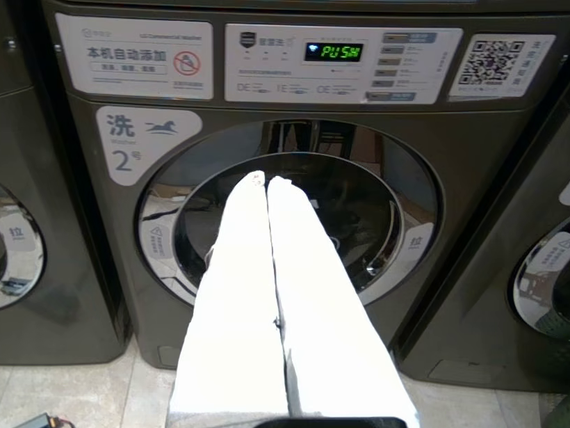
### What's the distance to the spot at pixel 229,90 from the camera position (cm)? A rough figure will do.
I'd say 59 centimeters.

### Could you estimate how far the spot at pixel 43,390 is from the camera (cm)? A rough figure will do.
It's about 113 centimeters away.

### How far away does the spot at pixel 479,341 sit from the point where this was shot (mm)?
1113 millimeters or so.

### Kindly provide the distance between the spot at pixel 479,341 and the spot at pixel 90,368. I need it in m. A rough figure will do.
I'd say 0.99 meters.

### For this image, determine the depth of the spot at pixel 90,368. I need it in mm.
The spot at pixel 90,368 sits about 1187 millimeters away.

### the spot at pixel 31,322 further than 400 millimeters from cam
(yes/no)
Yes

